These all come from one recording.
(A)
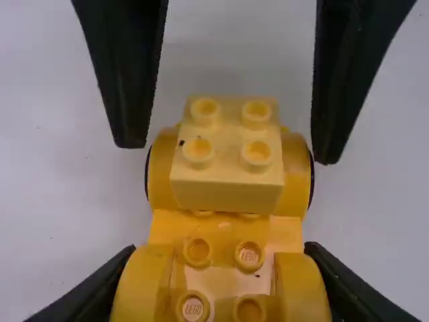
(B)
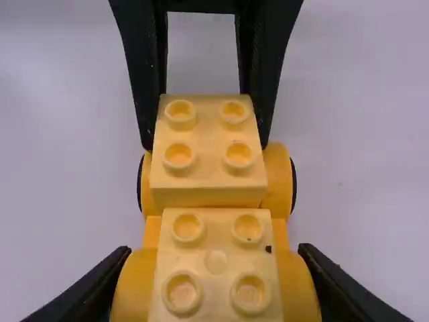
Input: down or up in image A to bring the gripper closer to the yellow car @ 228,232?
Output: up
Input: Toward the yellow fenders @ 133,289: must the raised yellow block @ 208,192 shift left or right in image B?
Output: left
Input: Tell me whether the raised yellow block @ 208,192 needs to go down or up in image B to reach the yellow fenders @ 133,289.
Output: down
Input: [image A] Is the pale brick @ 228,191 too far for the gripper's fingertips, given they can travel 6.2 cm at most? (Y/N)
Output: N
